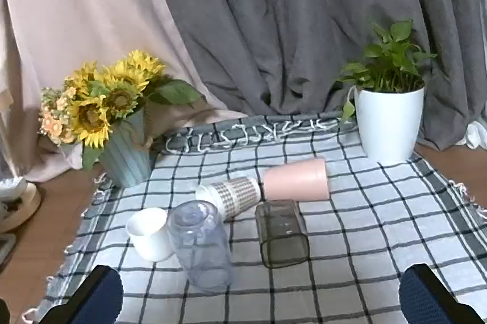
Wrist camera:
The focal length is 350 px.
- Not the length, the width: how wide is the pink cup?
- 6.5 cm
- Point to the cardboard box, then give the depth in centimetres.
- no cardboard box in this image
- Point to the patterned paper cup, then give the depth in centimetres.
- x=232, y=196, 56.4 cm
- Does the photo show a dark smoky cup?
- yes
- Where in the image can you see a white cup?
- x=152, y=242
